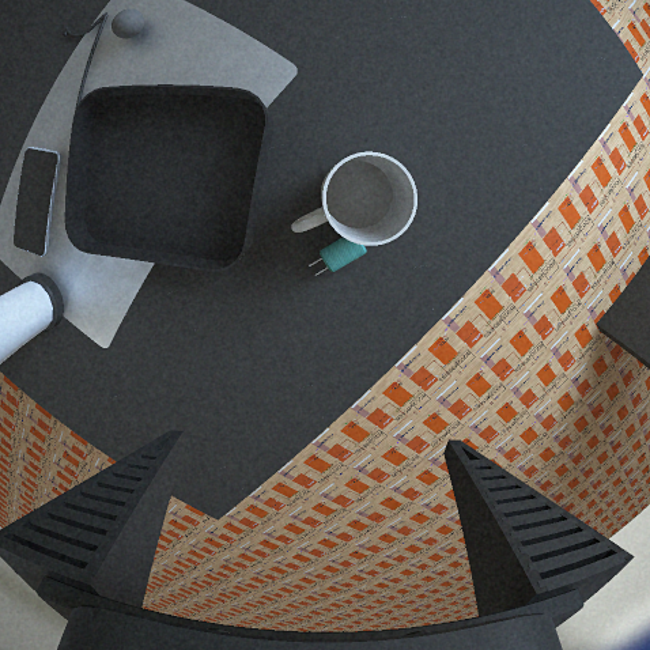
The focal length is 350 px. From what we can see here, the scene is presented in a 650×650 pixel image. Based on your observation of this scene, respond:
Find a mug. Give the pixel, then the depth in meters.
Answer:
(365, 200), 0.378 meters

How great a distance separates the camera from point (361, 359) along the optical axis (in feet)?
1.517

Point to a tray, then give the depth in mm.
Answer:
(167, 173), 357 mm

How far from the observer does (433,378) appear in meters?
1.519

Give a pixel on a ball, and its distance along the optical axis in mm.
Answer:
(128, 23), 250 mm

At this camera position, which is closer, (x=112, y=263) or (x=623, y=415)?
(x=112, y=263)

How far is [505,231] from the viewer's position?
396mm

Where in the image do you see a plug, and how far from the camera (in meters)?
(340, 254), 0.383 meters

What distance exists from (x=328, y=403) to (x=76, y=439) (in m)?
1.970

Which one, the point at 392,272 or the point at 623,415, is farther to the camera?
the point at 623,415

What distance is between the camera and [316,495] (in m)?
1.814

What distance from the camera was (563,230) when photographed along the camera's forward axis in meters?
1.252

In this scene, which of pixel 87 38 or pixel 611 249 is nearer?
pixel 87 38

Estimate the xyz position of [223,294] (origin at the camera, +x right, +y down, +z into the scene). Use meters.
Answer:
(-0.124, -0.038, 0.422)

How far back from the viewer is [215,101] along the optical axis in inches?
12.87

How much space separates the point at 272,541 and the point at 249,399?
203.9 cm

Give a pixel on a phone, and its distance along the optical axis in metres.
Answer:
(36,200), 0.347 metres

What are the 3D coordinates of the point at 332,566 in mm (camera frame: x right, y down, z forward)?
(78, 1756, 2164)

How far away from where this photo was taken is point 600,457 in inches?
72.30

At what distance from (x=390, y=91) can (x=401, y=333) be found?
0.296 m

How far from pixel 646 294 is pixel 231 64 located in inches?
74.29

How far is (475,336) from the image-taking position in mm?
1441
